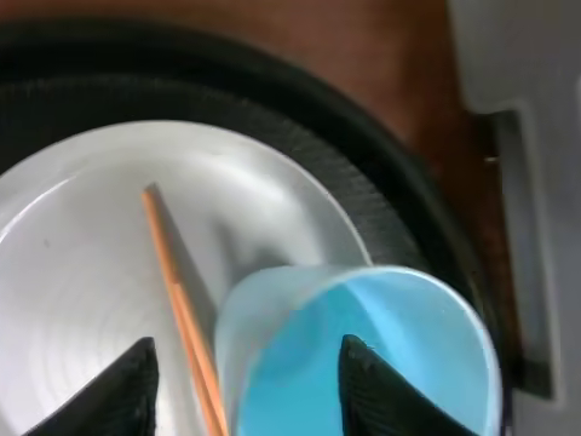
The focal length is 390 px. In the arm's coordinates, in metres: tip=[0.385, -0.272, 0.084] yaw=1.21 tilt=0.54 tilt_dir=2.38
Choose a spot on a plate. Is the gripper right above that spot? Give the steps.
Plate: at (46, 279)
Spot straight below the gripper: (206, 301)
Error right in the image ~ -0.067 m
Error up in the image ~ 0.010 m
Image right, in the arm's axes = (cos(yaw), sin(yaw)) = (cos(1.21), sin(1.21)) = (0.353, 0.936)
Image up, in the arm's axes = (-sin(yaw), cos(yaw)) = (-0.936, 0.353)
Move = error right * image right + error up * image up = -0.067 * (0.353, 0.936) + 0.010 * (-0.936, 0.353) = (-0.033, -0.059) m
Target = tip + move = (0.385, -0.272) + (-0.033, -0.059) = (0.352, -0.331) m
Length of the move = sqrt((-0.033)**2 + (-0.059)**2) = 0.068 m
Lined up (within 0.02 m)? 0.068 >= 0.02, so no
